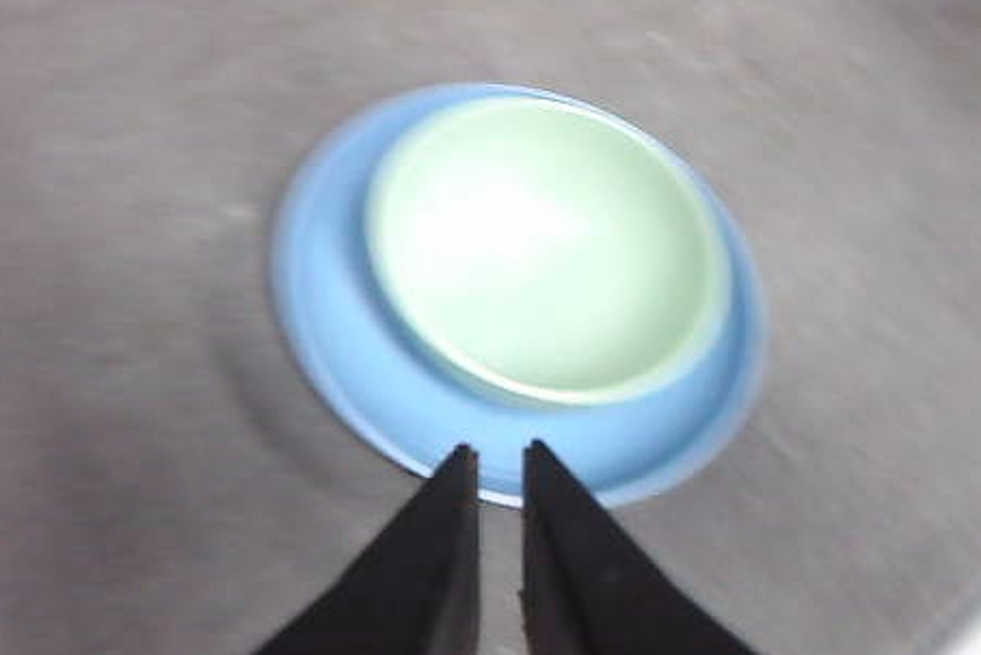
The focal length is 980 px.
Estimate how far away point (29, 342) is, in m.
0.378
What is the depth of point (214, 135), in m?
0.448
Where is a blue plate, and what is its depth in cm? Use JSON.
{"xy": [632, 450], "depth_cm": 38.5}
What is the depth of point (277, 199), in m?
0.435
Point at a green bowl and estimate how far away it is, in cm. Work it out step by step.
Pixel: (545, 245)
Endpoints: (370, 251), (727, 251)
Size in the image = 727 - 370 = 357 px
Actual size ~ 14.6 cm
Distance from the camera = focal length * actual size / size in the image = 980 * 14.6 / 357 = 40.1 cm
